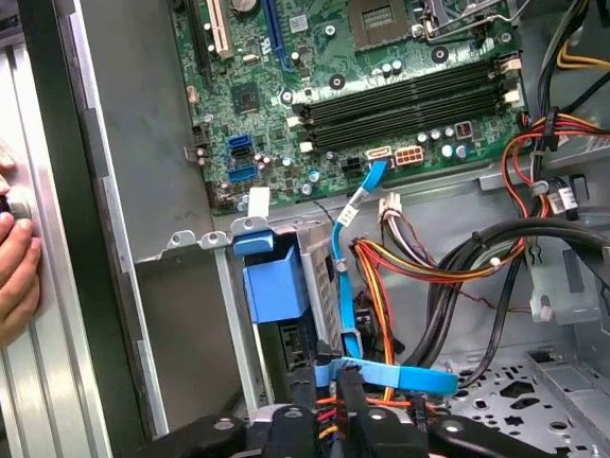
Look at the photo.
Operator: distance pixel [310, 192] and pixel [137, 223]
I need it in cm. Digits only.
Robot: 13.2
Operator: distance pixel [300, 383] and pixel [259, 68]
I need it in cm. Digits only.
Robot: 25.8
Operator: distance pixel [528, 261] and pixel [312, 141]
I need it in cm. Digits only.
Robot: 16.5
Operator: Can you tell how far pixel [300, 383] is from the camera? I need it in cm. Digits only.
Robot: 14.6
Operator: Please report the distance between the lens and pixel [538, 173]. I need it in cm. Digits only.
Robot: 27.8
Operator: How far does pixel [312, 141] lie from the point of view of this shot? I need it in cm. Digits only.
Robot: 31.0
